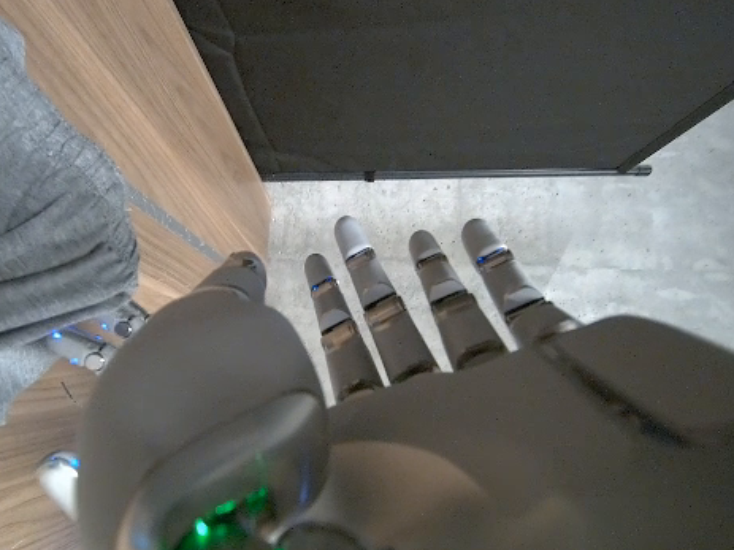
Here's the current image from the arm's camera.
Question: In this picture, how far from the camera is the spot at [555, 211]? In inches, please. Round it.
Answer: 40 inches.

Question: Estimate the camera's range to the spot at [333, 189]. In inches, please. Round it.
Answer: 40 inches.

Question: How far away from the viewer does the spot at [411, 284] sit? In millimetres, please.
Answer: 978 millimetres.

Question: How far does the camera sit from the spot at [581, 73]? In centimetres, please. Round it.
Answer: 58 centimetres.

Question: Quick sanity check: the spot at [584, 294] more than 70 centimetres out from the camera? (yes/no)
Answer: Yes.

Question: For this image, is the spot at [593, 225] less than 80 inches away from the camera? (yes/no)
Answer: Yes.

